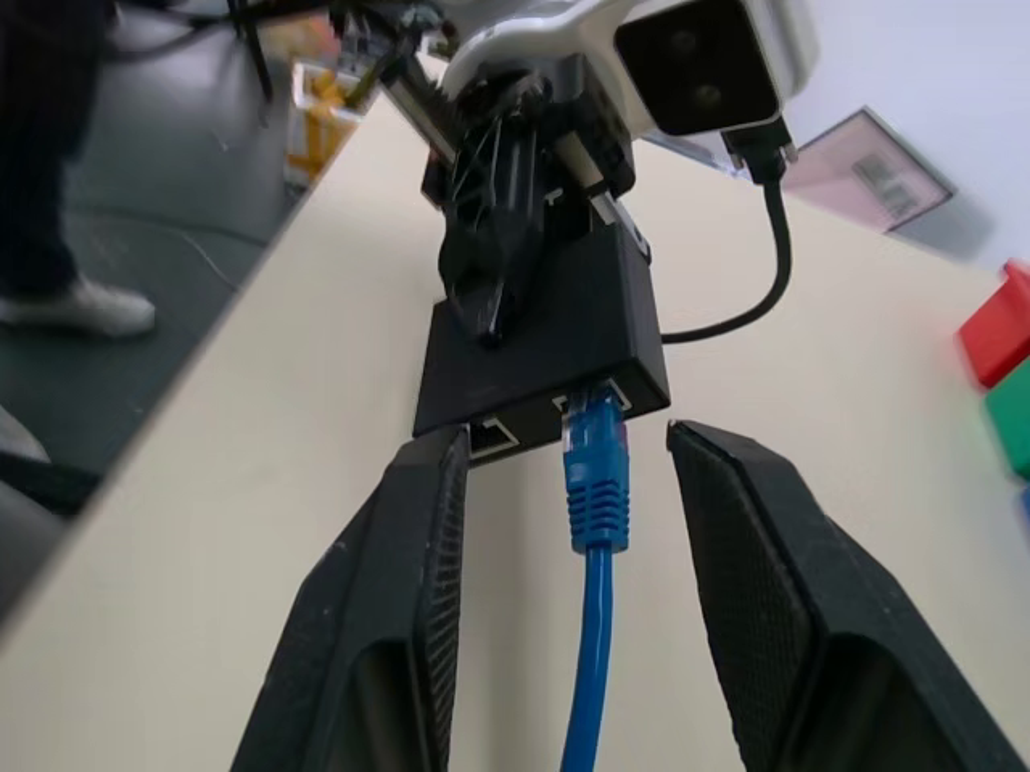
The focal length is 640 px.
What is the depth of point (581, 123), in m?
0.166
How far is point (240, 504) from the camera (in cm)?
21.9
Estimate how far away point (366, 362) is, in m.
0.289
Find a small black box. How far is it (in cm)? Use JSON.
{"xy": [588, 328], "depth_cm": 13.8}
